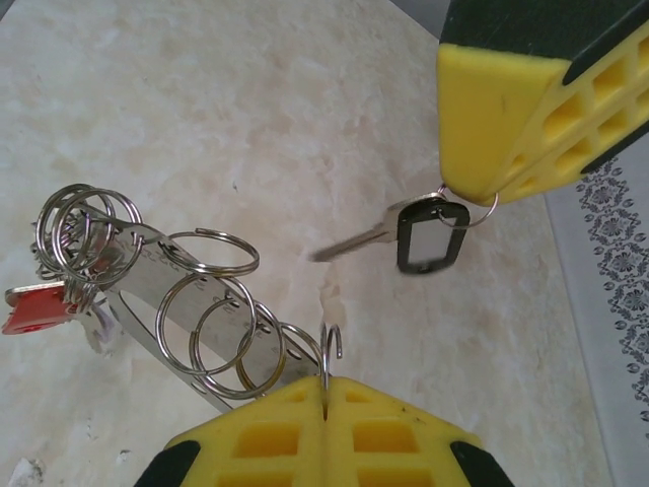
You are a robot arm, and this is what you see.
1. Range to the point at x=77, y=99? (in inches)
10.6in
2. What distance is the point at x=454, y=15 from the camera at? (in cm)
10.4cm
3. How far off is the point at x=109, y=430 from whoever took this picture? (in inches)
8.4in
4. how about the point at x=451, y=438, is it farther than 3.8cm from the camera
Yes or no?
yes
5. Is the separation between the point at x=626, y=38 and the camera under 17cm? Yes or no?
yes
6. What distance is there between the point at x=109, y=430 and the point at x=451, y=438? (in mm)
215mm
